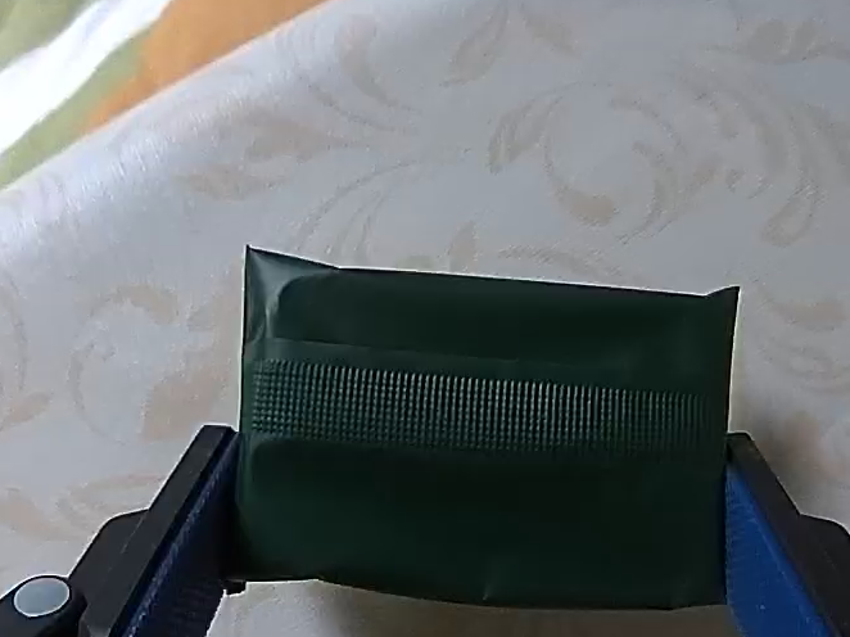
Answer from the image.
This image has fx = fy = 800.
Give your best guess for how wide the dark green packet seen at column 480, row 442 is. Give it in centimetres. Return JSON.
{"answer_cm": 4.9}
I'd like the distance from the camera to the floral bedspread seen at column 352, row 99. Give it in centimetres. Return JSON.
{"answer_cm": 16.2}
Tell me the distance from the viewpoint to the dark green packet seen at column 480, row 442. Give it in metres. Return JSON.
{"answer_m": 0.111}
